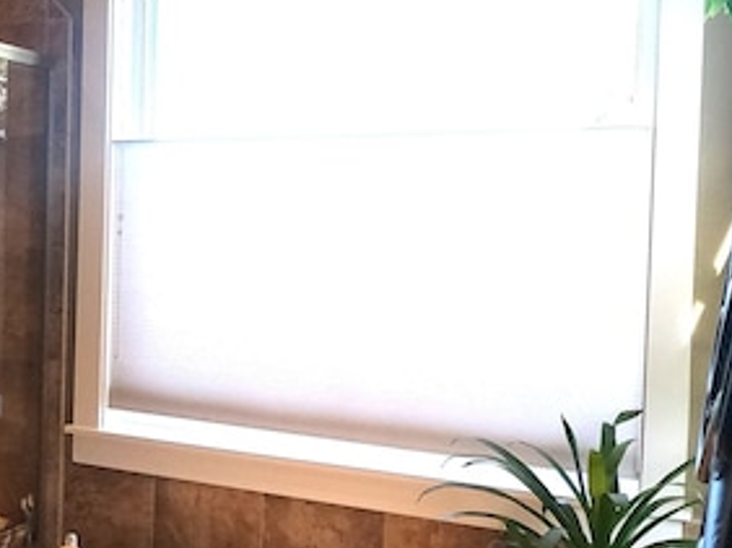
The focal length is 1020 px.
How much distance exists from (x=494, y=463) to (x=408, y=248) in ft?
1.81

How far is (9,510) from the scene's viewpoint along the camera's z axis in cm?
280

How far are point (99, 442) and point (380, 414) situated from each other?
80 centimetres

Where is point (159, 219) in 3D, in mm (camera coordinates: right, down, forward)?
(-567, -150, 2734)

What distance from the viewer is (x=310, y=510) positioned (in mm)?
2608

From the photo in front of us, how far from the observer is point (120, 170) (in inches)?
109

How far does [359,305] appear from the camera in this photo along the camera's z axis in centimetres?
259

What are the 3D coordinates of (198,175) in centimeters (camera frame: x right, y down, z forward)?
(-45, -27, 270)

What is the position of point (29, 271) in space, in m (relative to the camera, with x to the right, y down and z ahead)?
(-0.97, -0.01, 2.82)

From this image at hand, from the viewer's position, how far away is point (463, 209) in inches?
99.0

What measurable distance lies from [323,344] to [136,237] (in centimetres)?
61

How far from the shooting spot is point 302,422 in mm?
2657

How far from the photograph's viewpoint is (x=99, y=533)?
280cm

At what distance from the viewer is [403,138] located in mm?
2542

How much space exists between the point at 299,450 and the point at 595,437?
2.34 feet

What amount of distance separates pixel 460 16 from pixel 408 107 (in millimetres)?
246

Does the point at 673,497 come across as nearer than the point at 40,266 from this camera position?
Yes

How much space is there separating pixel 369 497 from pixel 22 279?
1161 mm

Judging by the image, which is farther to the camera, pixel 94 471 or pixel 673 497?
pixel 94 471

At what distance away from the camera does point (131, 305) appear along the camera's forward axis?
9.09 ft
